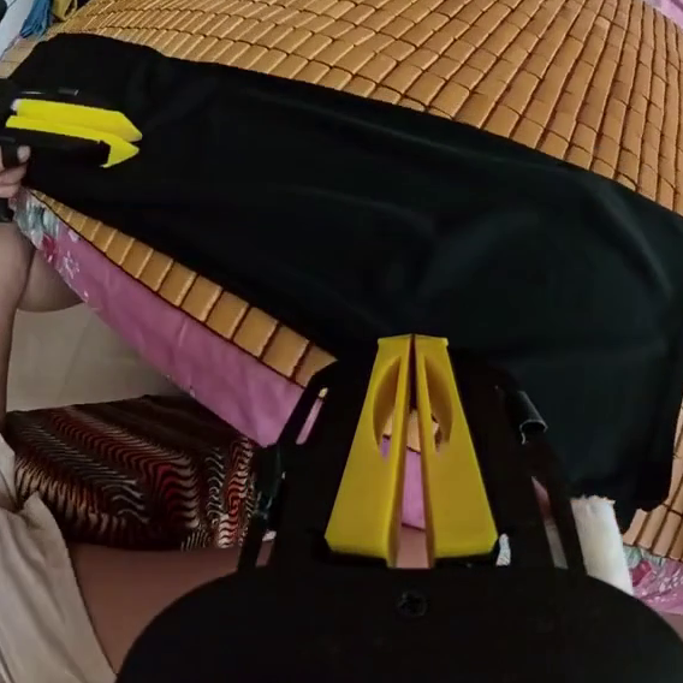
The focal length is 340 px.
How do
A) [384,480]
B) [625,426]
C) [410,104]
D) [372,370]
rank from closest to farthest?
1. [384,480]
2. [372,370]
3. [625,426]
4. [410,104]

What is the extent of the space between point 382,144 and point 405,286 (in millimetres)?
120

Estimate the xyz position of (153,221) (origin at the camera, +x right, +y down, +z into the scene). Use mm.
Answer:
(-159, -95, 253)

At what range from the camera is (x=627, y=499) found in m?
0.18

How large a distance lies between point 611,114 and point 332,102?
0.937ft

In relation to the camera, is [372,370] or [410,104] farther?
[410,104]

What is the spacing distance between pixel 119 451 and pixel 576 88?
0.68m

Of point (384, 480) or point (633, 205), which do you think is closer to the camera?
point (384, 480)

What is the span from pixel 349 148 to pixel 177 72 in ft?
0.77

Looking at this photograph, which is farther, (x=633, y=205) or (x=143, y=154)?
(x=143, y=154)

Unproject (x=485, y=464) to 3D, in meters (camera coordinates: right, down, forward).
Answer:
(0.031, 0.028, 0.068)

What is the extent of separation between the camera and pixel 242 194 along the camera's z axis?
0.24 m

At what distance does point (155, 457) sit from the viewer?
0.39 metres

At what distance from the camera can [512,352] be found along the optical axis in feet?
0.67

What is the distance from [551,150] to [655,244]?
0.13 metres

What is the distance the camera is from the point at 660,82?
0.727ft

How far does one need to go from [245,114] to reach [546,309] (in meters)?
0.29

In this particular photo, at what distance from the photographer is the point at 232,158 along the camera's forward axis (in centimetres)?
25.0

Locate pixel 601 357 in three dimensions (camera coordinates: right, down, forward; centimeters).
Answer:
(18.6, 1.2, 19.5)

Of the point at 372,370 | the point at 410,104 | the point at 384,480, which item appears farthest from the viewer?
the point at 410,104

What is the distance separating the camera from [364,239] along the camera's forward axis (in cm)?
22.7

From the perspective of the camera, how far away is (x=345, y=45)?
26.4 centimetres

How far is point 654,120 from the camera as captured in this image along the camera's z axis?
0.22 meters
